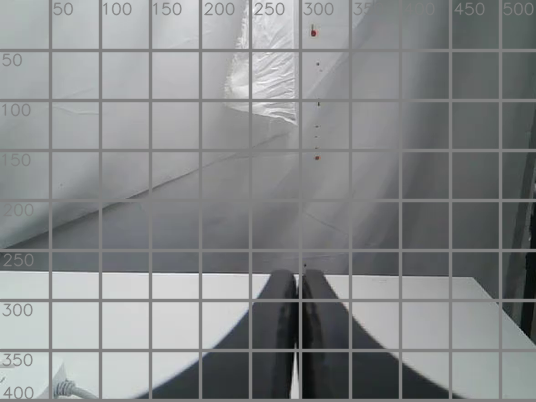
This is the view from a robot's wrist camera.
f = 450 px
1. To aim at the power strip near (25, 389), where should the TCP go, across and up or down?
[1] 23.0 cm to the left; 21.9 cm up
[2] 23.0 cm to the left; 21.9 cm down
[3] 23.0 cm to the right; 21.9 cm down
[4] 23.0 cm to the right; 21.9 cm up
[2]
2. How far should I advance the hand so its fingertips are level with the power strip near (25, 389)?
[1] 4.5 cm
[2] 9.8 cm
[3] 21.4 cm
[3]
